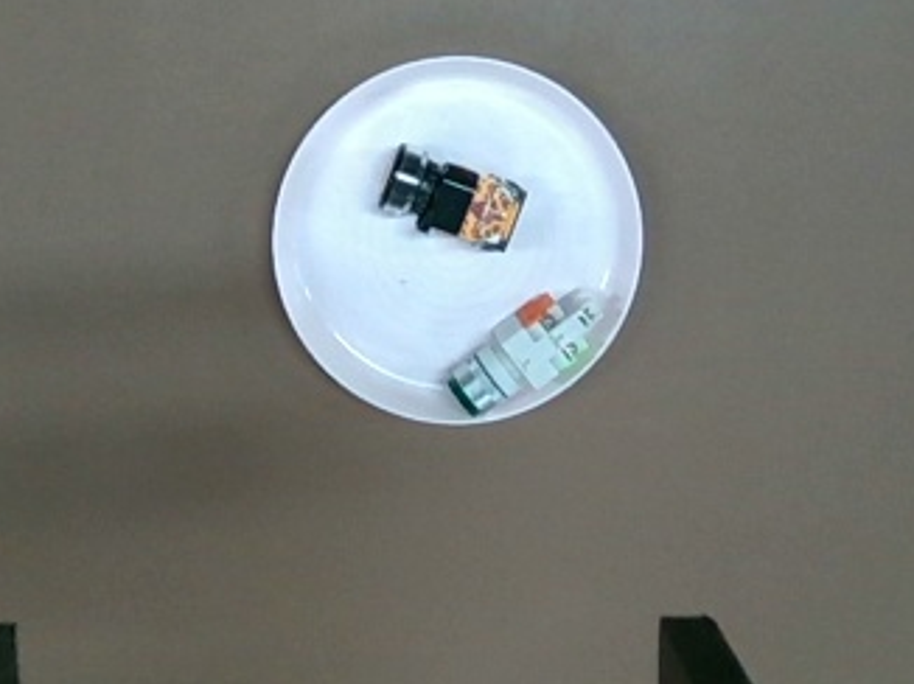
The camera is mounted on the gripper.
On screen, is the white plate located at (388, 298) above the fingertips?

yes

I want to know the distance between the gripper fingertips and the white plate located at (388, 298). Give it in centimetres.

approx. 39.4 cm

